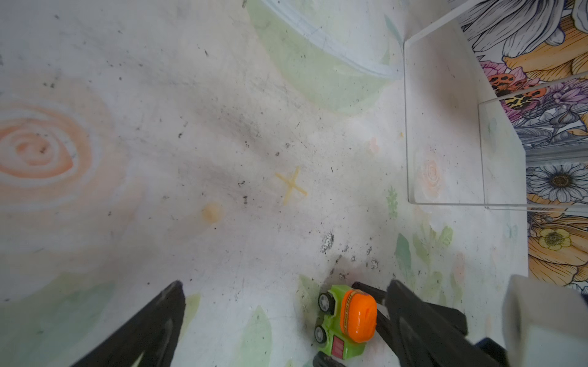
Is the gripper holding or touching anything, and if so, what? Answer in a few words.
A small green and orange toy vehicle.
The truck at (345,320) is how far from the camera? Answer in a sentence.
I'd estimate 146 mm.
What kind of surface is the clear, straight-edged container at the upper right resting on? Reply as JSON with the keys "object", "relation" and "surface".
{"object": "clear straight-edged container", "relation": "on", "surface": "pale floral-patterned surface"}
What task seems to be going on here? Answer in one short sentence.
The robot seems to be picking up or placing a small toy vehicle.
